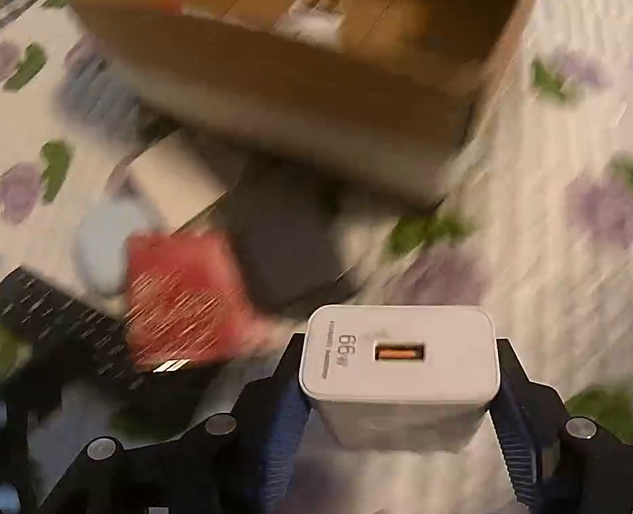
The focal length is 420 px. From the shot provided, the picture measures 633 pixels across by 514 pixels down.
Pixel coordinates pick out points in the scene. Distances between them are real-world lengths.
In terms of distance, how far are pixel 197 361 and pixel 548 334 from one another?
16.3 centimetres

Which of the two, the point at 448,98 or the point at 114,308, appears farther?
the point at 114,308

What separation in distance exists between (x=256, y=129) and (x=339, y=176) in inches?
2.01

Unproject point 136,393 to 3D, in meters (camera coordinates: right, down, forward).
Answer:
(-0.089, 0.065, 0.181)

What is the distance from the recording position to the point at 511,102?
9.01 inches

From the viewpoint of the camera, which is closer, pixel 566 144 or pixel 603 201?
pixel 603 201

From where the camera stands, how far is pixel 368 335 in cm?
10.0

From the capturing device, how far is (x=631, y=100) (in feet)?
0.69

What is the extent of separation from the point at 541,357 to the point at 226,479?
0.492ft

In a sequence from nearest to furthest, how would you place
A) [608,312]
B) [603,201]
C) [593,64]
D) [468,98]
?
[468,98] < [608,312] < [603,201] < [593,64]

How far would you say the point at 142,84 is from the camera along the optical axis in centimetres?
21.6

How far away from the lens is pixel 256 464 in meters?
0.07

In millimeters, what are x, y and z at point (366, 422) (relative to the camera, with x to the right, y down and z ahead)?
(11, 43, 102)

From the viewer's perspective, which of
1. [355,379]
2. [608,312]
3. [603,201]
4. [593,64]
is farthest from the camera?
[593,64]

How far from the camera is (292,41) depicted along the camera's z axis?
0.441 feet

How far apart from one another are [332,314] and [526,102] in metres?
0.21

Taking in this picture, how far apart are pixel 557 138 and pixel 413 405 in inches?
7.86

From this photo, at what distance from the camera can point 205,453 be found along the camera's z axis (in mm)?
70

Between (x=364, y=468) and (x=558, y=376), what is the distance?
0.312ft

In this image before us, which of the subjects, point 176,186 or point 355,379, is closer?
point 355,379

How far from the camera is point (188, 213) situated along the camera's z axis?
222 millimetres

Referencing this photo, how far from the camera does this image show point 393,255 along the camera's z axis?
0.681ft

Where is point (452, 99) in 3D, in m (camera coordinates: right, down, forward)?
(0.045, -0.054, 0.130)
